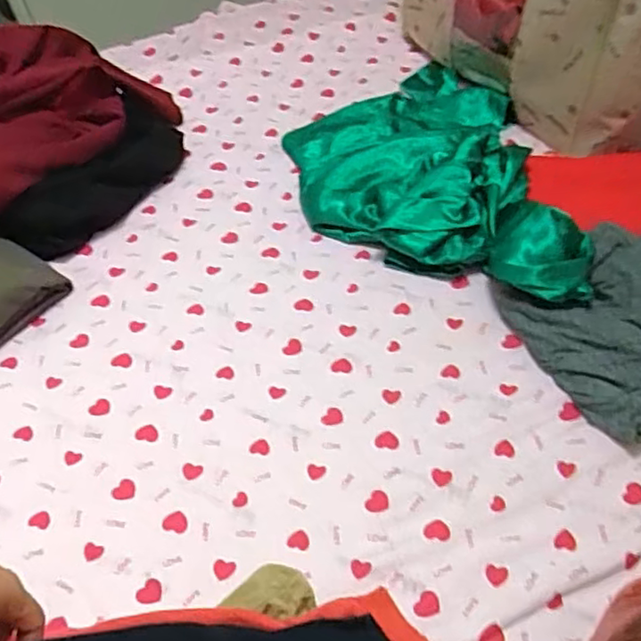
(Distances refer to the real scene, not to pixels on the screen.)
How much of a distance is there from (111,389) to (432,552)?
363 millimetres

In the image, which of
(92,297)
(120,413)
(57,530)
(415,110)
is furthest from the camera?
(415,110)

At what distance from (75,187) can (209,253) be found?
180mm

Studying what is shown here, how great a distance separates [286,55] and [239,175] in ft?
0.948

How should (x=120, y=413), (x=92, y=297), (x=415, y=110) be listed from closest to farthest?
(x=120, y=413)
(x=92, y=297)
(x=415, y=110)

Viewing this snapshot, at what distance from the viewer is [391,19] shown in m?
1.073

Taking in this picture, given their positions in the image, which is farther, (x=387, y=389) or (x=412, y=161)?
(x=412, y=161)

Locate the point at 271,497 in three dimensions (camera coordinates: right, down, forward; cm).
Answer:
(-4.6, 16.5, 59.3)

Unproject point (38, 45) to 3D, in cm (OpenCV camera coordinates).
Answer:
(-37.6, -36.7, 85.0)

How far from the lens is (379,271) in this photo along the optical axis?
75.8 centimetres

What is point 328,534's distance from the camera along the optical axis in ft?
1.861

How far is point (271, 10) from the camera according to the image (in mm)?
1099

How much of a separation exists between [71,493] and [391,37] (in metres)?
0.861

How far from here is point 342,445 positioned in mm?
620

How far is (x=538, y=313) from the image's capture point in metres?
0.666

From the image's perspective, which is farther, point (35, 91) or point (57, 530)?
point (35, 91)

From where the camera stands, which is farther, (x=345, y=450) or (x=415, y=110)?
(x=415, y=110)

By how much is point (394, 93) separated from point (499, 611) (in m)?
0.743

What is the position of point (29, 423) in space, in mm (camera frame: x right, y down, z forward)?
(-296, 105, 649)

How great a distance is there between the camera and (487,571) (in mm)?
541

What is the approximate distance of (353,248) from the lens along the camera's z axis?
0.781 metres

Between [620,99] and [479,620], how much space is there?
0.638 metres

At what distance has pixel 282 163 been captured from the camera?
0.902m
